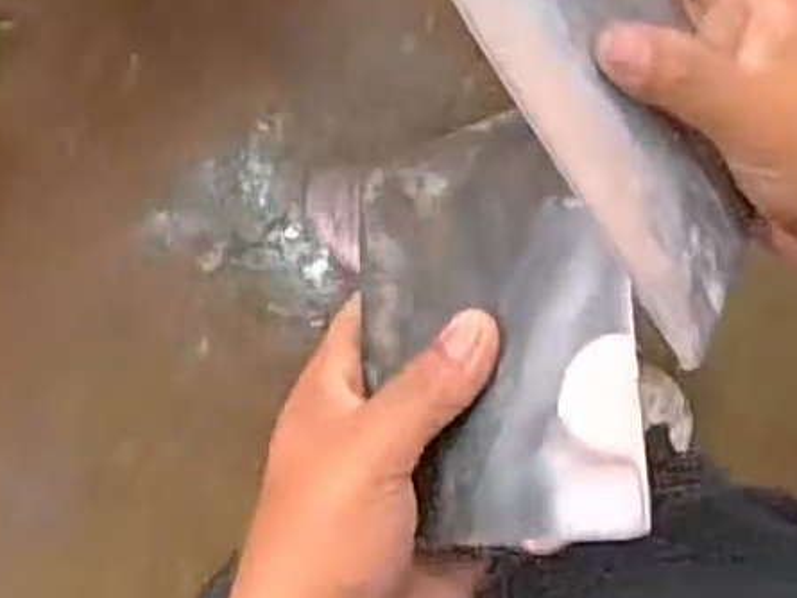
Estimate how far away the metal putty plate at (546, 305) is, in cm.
35.7
